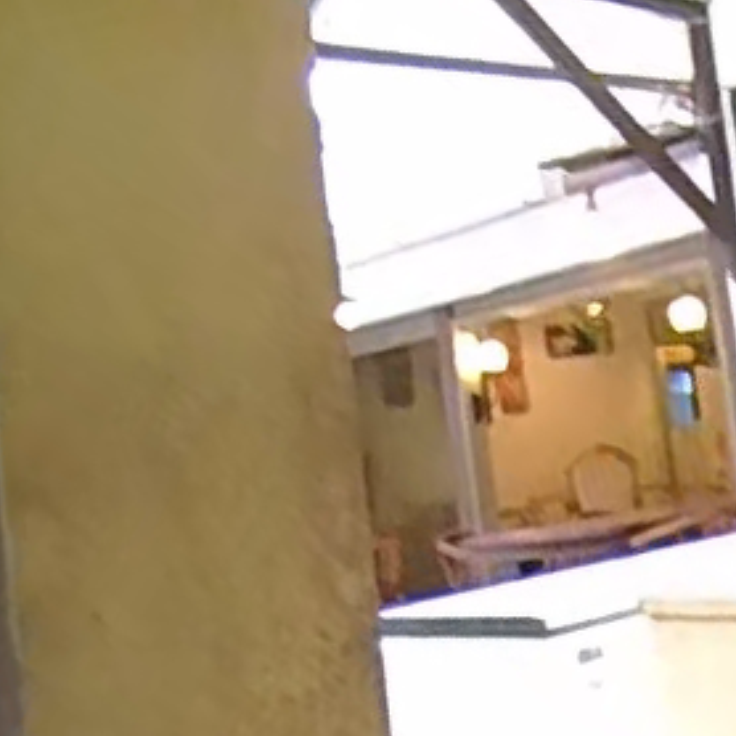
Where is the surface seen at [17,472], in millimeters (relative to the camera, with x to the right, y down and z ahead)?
(-302, 89, 1313)

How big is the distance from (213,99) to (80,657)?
563 mm

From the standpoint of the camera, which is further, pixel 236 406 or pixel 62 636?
pixel 236 406

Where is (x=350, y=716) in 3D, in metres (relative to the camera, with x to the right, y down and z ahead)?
(-0.017, 0.354, 1.552)

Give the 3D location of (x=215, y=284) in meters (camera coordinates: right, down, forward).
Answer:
(-0.157, -0.086, 1.549)

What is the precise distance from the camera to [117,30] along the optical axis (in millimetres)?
1496

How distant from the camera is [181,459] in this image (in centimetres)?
147.5

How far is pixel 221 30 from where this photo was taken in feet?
5.114

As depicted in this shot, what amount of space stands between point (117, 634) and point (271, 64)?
601 millimetres

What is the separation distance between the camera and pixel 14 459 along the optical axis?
1.304 meters

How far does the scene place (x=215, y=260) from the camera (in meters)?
1.551

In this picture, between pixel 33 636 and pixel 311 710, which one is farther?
pixel 311 710

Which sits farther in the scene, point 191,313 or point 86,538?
point 191,313

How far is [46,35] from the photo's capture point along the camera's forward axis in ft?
4.746

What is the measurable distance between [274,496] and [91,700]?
0.267m

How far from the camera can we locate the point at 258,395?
1.559m

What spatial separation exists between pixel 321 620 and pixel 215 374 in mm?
274

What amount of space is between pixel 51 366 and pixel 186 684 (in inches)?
13.10

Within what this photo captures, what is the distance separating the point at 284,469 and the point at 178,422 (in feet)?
0.415

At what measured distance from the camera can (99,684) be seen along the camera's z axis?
4.623ft

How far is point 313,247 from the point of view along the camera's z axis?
1618mm
